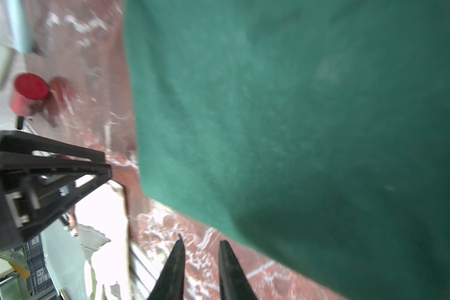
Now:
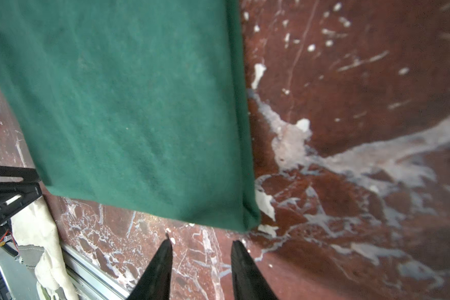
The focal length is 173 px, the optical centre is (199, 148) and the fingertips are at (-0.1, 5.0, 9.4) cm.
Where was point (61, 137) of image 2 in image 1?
[195, 144]
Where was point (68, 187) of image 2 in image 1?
[179, 199]
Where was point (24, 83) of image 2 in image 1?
[163, 69]
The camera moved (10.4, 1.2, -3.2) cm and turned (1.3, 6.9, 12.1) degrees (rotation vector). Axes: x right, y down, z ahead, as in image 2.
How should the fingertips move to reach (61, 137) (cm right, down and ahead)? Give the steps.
Same point in image 1: (195, 144)
Lens distortion: small
Corrected for the turn = (195, 144) rotated by (-1.3, -6.9, -12.1) degrees = (174, 151)
Disparity in x = 174 - 61 = 113 px
Pixels from centre = 174 - 199 = -25 px
Depth = (focal length * move right - pixels from centre * move ahead) / disparity = (173 * 10.4 - (-25) * (-3.2)) / 113 = (1799.2 - 80) / 113 = 1719.2 / 113 = 15.2 cm
Right of the camera = (x - centre x) * depth / focal length = (61 - 199) * 15.2 / 173 = -12.1 cm
Down from the camera = (y - centre y) * depth / focal length = (137 - 148) * 15.2 / 173 = -1.0 cm
Offset = (right, down, depth) - fingertips = (-12.1, -1.0, 15.2) - (-0.1, 5.0, 9.4) = (-12.0, -6.0, 5.8) cm
Between the fingers? no
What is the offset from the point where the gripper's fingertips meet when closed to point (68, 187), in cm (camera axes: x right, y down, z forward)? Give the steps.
Same point in image 1: (179, 199)
Lens distortion: small
Corrected for the turn = (179, 199) rotated by (-1.3, -6.9, -12.1) degrees = (169, 210)
Disparity in x = 169 - 68 = 101 px
Pixels from centre = 169 - 199 = -30 px
Depth = (focal length * move right - pixels from centre * move ahead) / disparity = (173 * 10.4 - (-30) * (-3.2)) / 101 = (1799.2 - 96) / 101 = 1703.2 / 101 = 16.9 cm
Right of the camera ~ -12.9 cm
Down from the camera ~ 3.5 cm
Offset = (right, down, depth) - fingertips = (-12.9, 3.5, 16.9) - (-0.1, 5.0, 9.4) = (-12.8, -1.5, 7.5) cm
Between the fingers? no
